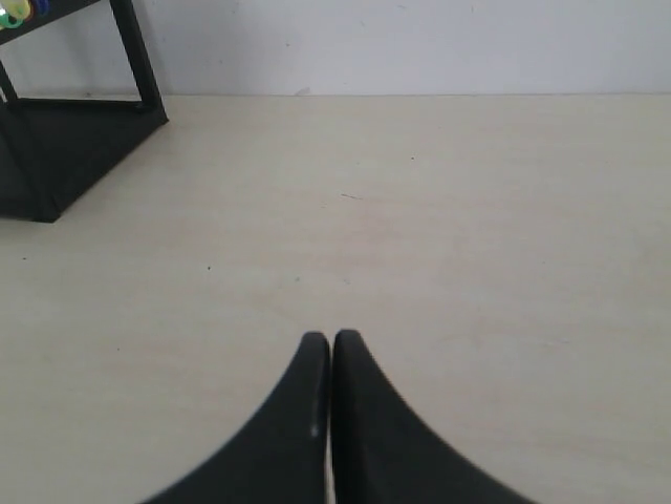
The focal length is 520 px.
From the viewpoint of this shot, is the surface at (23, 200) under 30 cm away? No.
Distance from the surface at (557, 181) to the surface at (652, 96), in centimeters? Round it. 23
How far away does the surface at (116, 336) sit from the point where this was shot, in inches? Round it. 15
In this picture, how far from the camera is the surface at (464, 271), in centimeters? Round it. 39
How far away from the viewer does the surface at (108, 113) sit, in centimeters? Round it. 66
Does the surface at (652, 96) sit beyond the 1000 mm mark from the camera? No.
